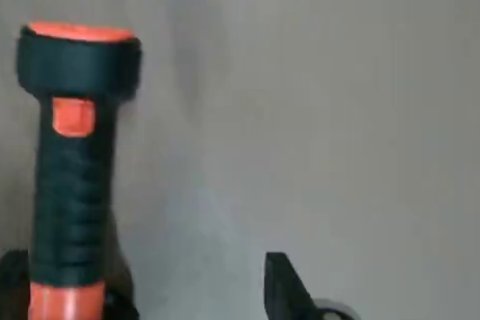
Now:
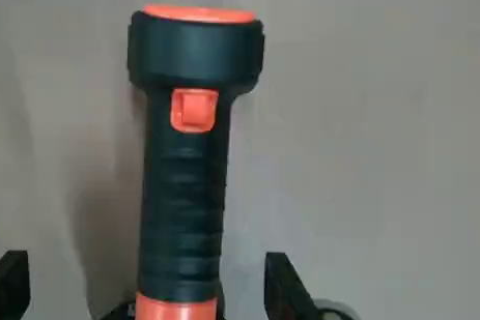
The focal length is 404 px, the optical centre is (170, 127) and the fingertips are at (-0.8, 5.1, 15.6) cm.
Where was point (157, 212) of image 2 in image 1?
[43, 205]
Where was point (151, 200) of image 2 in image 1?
[39, 194]
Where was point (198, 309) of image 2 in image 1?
[83, 293]
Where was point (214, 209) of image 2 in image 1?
[95, 205]
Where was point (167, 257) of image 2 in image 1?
[52, 245]
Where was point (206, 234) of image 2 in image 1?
[88, 226]
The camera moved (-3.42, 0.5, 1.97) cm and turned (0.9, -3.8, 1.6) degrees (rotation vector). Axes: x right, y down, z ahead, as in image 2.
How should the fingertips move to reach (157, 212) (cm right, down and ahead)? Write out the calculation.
Same point in image 1: (43, 205)
Lens distortion: small
Corrected for the turn = (43, 205) rotated by (-0.9, 3.8, -1.6) degrees = (74, 213)
Shift in x = 74 - 157 = -83 px
Pixels from centre = 74 - 170 = -96 px
Depth = (focal length * move right - pixels from centre * move ahead) / shift = (404 * (-3.42) - (-96) * 1.97) / (-83) = (-1381.68 - (-189.12)) / (-83) = -1192.56 / (-83) = 14.4 cm
Right of the camera = (x - centre x) * depth / focal length = (157 - 170) * 14.4 / 404 = -0.5 cm
Down from the camera = (y - centre y) * depth / focal length = (212 - 127) * 14.4 / 404 = 3.0 cm
From the fingertips = (right, down, depth) - fingertips = (-0.5, 3.0, 14.4) - (-0.8, 5.1, 15.6) = (0.3, -2.1, -1.2) cm
Between the fingers? no
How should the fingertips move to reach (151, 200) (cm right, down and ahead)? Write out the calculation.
Same point in image 1: (39, 194)
Lens distortion: small
Corrected for the turn = (39, 194) rotated by (-0.9, 3.8, -1.6) degrees = (70, 202)
Shift in x = 70 - 151 = -81 px
Pixels from centre = 70 - 170 = -100 px
Depth = (focal length * move right - pixels from centre * move ahead) / shift = (404 * (-3.42) - (-100) * 1.97) / (-81) = (-1381.68 - (-197)) / (-81) = -1184.68 / (-81) = 14.6 cm
Right of the camera = (x - centre x) * depth / focal length = (151 - 170) * 14.6 / 404 = -0.7 cm
Down from the camera = (y - centre y) * depth / focal length = (200 - 127) * 14.6 / 404 = 2.6 cm
From the fingertips = (right, down, depth) - fingertips = (-0.7, 2.6, 14.6) - (-0.8, 5.1, 15.6) = (0.1, -2.5, -1.0) cm
Between the fingers? no
